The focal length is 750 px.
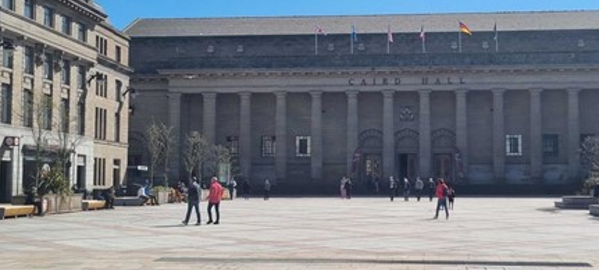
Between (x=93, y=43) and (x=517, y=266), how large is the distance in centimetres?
5095

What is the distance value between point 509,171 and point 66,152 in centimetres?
4414

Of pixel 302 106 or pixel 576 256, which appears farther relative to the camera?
pixel 302 106

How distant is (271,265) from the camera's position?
14750mm

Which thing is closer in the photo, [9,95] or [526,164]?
[9,95]

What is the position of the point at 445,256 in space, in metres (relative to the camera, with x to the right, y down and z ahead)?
(3.20, 2.66, 16.17)

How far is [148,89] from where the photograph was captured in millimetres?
80257

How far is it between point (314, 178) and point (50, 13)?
31.3 m

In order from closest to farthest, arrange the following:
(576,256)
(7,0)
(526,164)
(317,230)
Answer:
(576,256)
(317,230)
(7,0)
(526,164)

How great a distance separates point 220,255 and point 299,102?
202 ft

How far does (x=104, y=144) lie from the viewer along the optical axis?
63774 millimetres

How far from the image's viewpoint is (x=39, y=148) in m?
40.7

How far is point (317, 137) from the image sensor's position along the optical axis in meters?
75.6

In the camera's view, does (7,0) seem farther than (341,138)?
No

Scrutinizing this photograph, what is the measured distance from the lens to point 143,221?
30020mm

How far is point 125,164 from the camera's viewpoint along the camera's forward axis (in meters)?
68.5

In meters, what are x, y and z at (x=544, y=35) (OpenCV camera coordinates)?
(25.80, -10.49, 76.68)

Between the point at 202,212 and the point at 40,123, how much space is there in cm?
1292

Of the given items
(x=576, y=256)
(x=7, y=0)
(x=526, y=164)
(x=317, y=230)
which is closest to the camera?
(x=576, y=256)

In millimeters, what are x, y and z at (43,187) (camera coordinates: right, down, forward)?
(-12516, 2553, 38093)

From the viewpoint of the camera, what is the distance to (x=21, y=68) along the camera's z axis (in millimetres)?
49361

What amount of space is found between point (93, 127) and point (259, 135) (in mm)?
21385

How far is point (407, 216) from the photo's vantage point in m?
33.0
